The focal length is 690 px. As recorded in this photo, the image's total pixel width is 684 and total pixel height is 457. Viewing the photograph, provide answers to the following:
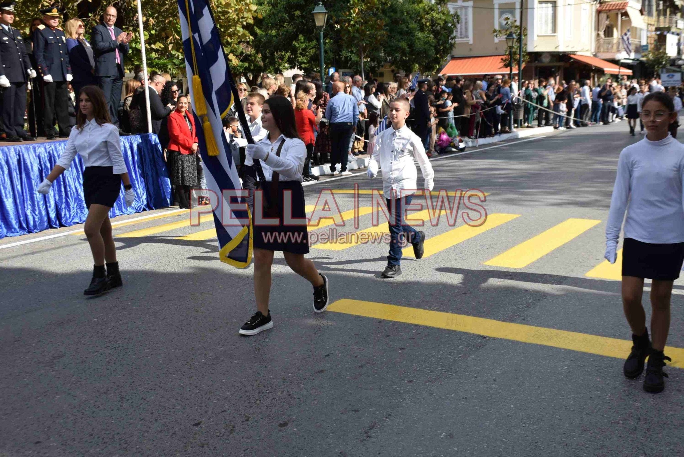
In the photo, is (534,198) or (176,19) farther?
(176,19)

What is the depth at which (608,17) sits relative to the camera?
181 ft

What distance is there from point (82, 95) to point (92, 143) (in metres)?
0.44

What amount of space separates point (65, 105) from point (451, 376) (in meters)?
10.1

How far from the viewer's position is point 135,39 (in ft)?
61.6

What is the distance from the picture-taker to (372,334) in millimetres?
5039

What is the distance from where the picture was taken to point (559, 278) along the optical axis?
6.38 meters

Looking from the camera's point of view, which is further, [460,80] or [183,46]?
[460,80]

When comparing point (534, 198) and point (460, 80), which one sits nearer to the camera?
point (534, 198)

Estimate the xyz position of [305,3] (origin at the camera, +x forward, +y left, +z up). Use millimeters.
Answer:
(34438, 1844, 11248)

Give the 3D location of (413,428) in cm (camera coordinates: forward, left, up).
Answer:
(360, -37, -104)

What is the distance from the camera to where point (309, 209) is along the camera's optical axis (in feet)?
34.6

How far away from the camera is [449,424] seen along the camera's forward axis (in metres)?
3.63

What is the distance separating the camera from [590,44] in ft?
168

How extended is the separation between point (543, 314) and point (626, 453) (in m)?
2.12

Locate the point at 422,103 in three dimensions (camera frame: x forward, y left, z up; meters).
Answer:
(15.45, -1.80, 2.79)

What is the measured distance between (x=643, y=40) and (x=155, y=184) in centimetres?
6194

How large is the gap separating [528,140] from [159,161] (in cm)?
1405

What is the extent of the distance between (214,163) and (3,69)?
25.4 feet

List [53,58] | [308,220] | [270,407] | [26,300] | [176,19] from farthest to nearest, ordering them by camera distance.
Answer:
1. [176,19]
2. [53,58]
3. [308,220]
4. [26,300]
5. [270,407]

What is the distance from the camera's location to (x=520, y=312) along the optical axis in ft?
17.8

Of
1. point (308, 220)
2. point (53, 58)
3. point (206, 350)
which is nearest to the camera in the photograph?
point (206, 350)

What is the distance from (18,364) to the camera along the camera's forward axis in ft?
15.3
